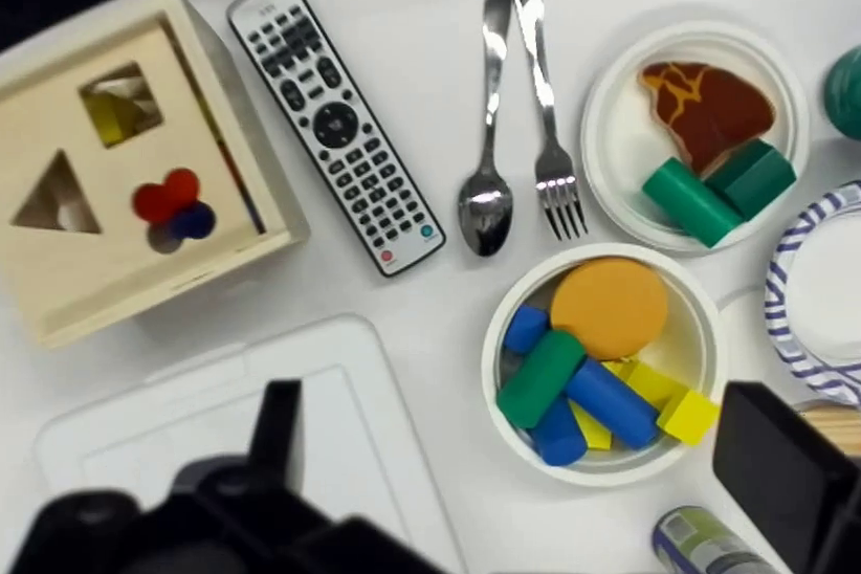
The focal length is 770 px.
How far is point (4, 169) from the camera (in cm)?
39.7
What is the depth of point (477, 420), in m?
0.55
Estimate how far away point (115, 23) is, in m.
0.38
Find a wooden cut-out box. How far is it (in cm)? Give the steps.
Position in the image: (107, 173)
Edges: (54, 50), (175, 295)
Apparent size = sqrt((175 - 54)^2 + (295 - 50)^2) = 273 px
Real size ≈ 13.6 cm
Distance = focal length * real size / apparent size = 770 * 13.6 / 273 = 38.4 cm
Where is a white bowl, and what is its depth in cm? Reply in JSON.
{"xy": [595, 479], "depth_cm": 51.6}
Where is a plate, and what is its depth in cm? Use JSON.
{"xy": [602, 178], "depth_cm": 51.4}
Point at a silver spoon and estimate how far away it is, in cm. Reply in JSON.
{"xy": [487, 205], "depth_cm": 51.5}
